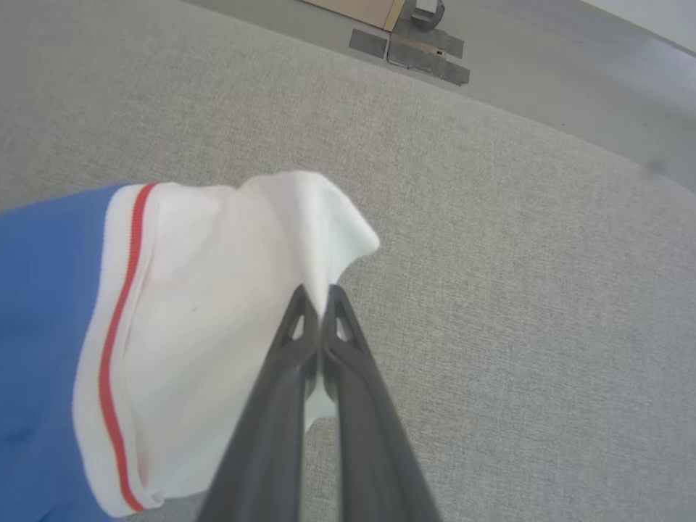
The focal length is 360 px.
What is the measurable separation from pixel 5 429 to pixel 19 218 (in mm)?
83

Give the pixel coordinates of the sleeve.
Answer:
(217, 304)

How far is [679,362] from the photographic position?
260 mm

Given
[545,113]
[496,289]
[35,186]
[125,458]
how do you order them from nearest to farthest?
[125,458] < [35,186] < [496,289] < [545,113]

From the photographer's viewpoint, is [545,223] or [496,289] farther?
[545,223]

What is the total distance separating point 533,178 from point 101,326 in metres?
0.276

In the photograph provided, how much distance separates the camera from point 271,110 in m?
0.221

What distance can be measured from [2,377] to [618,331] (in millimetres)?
332

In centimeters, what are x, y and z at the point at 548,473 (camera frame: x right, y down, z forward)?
(11.2, 11.9, 21.1)

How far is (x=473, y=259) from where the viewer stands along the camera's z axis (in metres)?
0.229

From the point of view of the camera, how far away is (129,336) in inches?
4.91

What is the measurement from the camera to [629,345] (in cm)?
24.9

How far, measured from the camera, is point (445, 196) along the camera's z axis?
0.237 m

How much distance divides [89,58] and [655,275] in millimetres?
404

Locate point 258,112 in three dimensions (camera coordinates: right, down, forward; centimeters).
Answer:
(-5.5, -9.3, 21.8)

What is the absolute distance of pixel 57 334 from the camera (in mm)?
126

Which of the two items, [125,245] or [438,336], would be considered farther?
[438,336]

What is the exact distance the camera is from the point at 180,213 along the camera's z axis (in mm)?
132
